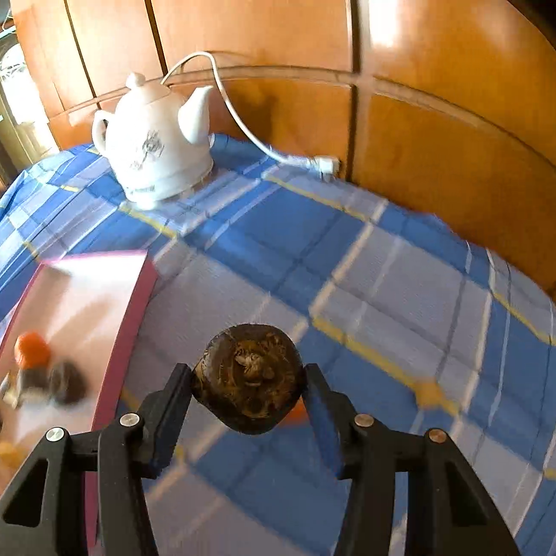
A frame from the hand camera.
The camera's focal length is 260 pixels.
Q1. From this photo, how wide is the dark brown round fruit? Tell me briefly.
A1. Maybe 4.5 cm.

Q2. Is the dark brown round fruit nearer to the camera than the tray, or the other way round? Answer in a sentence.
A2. That would be the dark brown round fruit.

